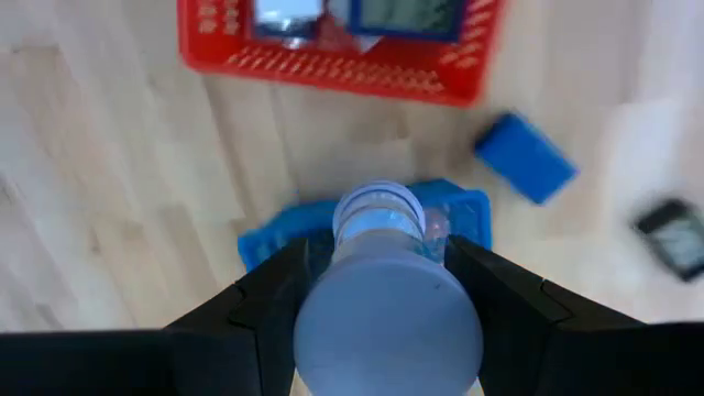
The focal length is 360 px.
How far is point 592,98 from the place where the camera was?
23.4 cm

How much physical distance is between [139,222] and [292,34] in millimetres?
195

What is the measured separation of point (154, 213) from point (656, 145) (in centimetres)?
37.0

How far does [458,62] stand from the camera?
20.0cm

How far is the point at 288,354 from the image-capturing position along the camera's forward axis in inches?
3.17

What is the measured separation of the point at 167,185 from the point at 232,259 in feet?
0.254

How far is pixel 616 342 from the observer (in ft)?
0.150

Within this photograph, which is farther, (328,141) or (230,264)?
(230,264)

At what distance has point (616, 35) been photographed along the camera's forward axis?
0.218 metres

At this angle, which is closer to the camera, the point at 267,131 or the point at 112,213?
the point at 267,131

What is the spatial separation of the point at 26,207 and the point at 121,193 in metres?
0.082

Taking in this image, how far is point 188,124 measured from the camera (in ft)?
0.827

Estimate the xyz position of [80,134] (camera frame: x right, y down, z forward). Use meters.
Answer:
(-0.195, -0.044, 0.258)

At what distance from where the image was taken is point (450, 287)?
7.5 cm

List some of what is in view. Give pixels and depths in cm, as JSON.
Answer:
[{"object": "pale lavender cylinder", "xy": [384, 297], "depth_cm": 7.9}]

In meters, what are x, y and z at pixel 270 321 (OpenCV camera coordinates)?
(-0.015, 0.024, 0.068)

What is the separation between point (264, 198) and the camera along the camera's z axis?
273 mm

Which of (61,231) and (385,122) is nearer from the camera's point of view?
(385,122)
